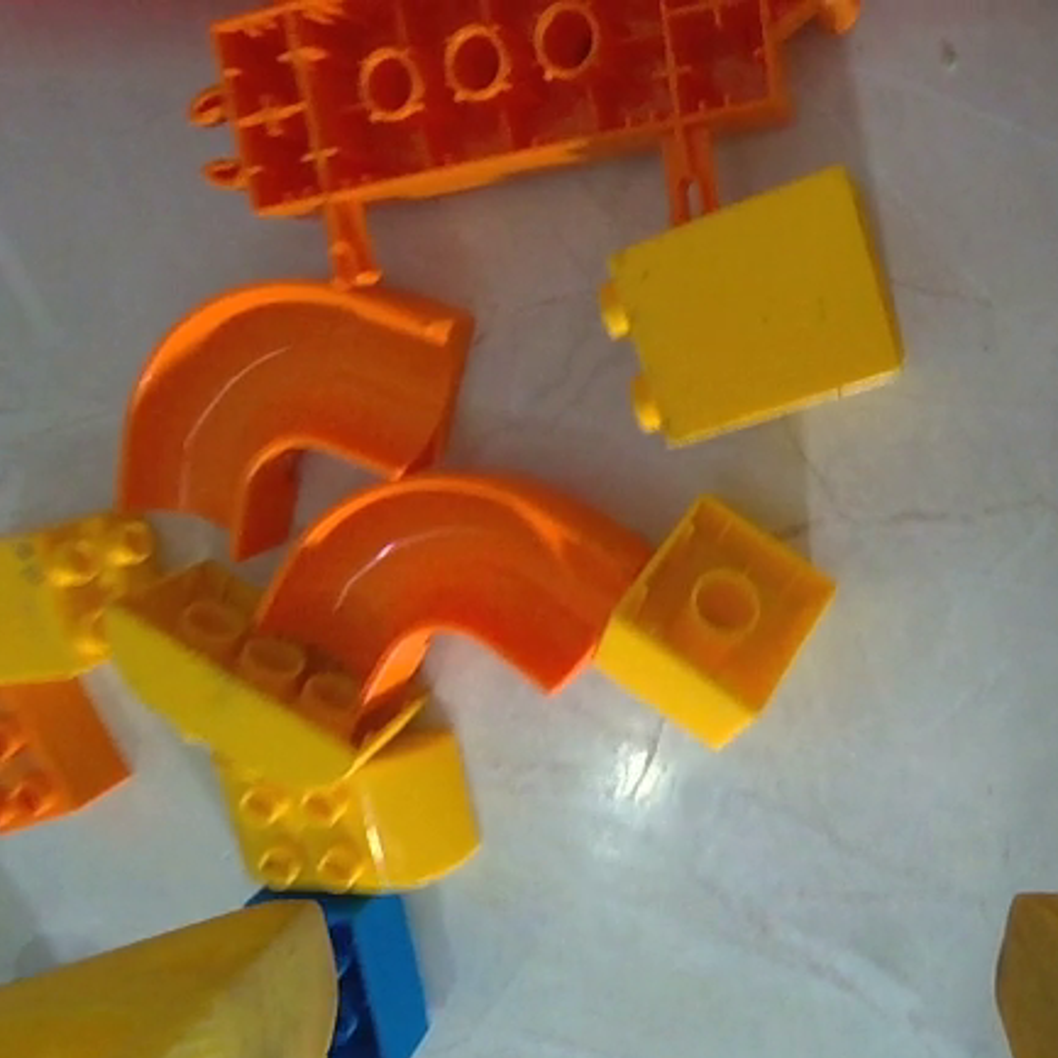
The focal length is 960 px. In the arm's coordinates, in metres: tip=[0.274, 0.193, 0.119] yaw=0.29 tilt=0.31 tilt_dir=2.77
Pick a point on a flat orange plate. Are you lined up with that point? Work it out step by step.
Flat orange plate: at (514, 86)
Where the gripper would land: (776, 664)
Gap right in the picture ≈ -0.044 m
Gap up in the picture ≈ 0.097 m
Picture right, in the arm's axes = (cos(yaw), sin(yaw)) = (cos(0.29), sin(0.29)) = (0.958, 0.286)
Picture up, in the arm's axes = (-sin(yaw), cos(yaw)) = (-0.286, 0.958)
Move = gap right × picture right + gap up × picture up = -0.044 × (0.958, 0.286) + 0.097 × (-0.286, 0.958) = (-0.070, 0.080) m
Goal = tip + move = (0.274, 0.193) + (-0.070, 0.080) = (0.204, 0.273) m
Distance to move = √((-0.070)² + 0.080²) = 0.106 m
Lined up (within 0.02 m)? 0.106 ≥ 0.02, so no
